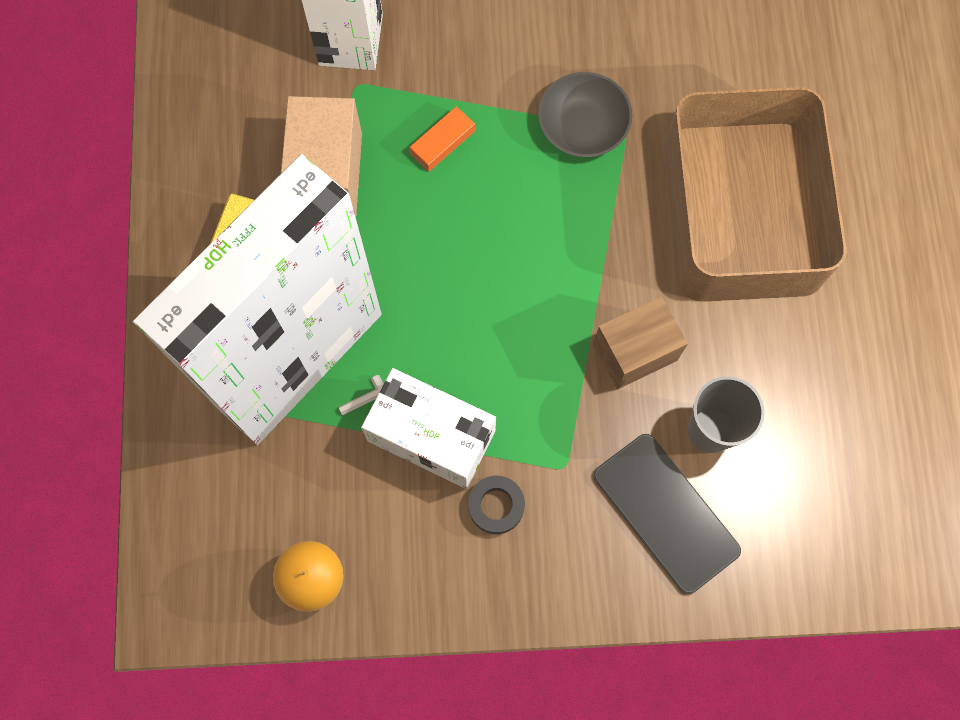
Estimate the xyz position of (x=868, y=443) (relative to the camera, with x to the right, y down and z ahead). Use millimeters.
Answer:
(399, 86, 1182)

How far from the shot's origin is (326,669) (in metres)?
1.714

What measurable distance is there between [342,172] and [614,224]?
0.979 ft

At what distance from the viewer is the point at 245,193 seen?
4.118 feet

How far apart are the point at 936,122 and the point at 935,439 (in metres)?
0.360

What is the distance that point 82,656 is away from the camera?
5.640ft

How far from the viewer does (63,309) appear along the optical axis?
1.863 meters

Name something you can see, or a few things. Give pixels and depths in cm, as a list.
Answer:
- bowl (585,114): 127.5 cm
- cup (725,414): 118.2 cm

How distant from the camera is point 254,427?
1130 millimetres

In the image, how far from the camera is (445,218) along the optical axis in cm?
124.7

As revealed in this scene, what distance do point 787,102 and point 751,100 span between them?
1.63 inches

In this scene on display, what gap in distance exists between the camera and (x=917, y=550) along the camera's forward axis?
1153 mm

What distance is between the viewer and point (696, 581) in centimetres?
113.7

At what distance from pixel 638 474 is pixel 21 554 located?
3.484 feet

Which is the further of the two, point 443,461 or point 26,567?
point 26,567

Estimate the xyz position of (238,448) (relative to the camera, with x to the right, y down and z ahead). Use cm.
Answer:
(-24.8, 9.1, 118.0)

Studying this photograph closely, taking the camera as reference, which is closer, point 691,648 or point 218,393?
point 218,393

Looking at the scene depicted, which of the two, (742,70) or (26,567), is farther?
(26,567)
